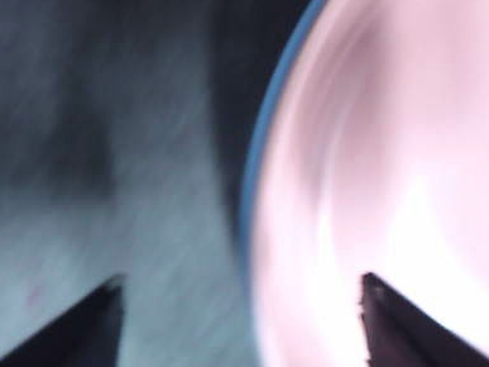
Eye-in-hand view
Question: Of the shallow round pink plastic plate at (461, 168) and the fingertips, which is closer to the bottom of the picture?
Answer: the fingertips

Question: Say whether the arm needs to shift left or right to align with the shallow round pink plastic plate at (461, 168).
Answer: right

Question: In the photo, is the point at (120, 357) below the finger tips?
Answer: yes

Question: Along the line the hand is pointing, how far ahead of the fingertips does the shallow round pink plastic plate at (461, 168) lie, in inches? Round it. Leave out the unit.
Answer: 2

